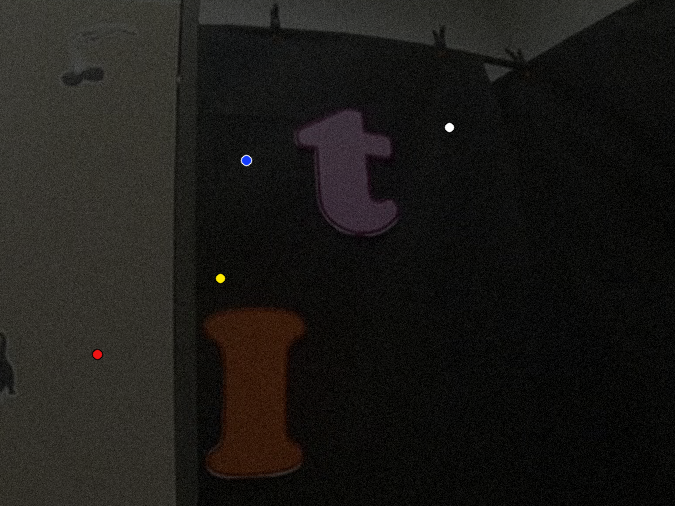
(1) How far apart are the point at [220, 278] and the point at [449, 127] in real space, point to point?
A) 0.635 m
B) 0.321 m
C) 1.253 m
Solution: A
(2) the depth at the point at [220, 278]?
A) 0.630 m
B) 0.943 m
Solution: B
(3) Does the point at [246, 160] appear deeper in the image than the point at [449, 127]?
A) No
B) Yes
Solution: A
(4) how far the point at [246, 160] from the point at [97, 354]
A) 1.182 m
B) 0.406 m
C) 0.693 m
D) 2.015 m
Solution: C
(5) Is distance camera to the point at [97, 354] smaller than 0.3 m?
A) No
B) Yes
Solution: A
